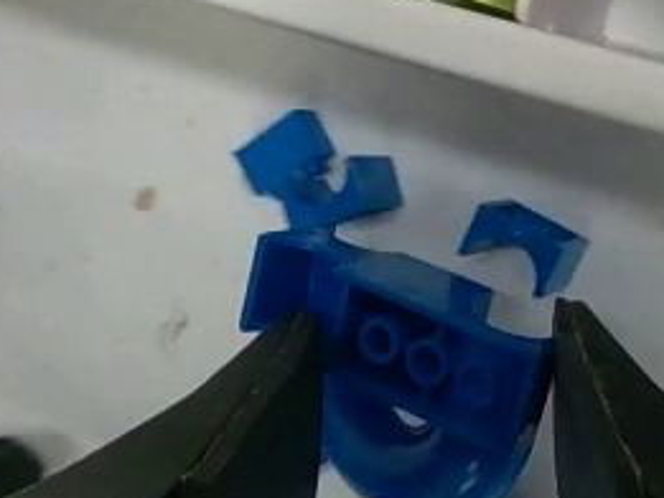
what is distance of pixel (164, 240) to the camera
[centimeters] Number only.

20.9

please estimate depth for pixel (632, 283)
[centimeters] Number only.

16.3

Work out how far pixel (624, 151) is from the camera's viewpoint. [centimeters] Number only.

16.2

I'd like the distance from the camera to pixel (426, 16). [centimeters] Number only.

10.9

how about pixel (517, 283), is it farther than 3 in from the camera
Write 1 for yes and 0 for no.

1

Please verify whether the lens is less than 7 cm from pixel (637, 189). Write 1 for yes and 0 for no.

0

